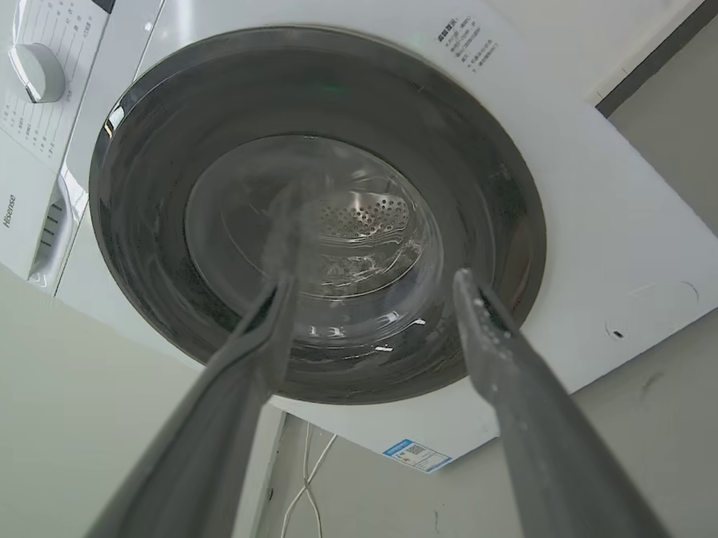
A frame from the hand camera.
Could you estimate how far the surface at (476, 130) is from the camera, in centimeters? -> That's 35.1 cm.
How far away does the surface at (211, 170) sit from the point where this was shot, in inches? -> Roughly 16.1 in from the viewpoint.
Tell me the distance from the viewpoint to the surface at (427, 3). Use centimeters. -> Around 32.1 cm.
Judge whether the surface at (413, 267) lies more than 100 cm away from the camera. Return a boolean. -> False
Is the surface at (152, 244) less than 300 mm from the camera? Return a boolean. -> False
